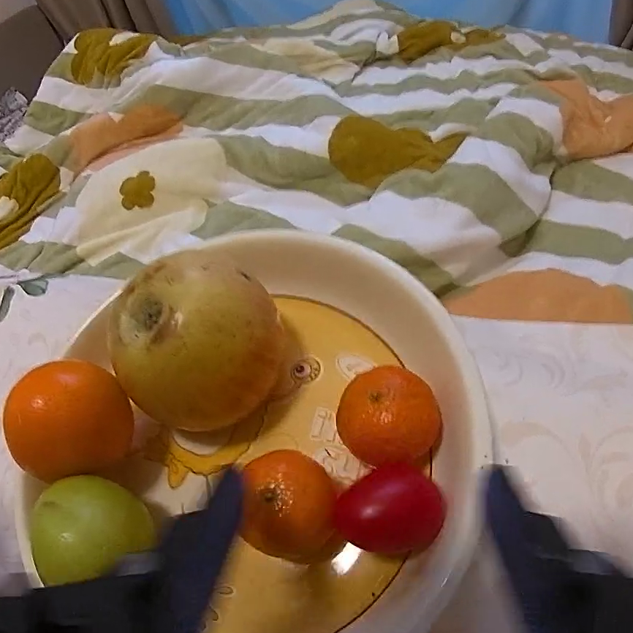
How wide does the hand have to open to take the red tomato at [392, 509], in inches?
~1.3 in
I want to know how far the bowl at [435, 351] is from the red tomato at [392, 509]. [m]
~0.061 m
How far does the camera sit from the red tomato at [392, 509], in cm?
~13.2 cm
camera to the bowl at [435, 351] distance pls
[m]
~0.164 m
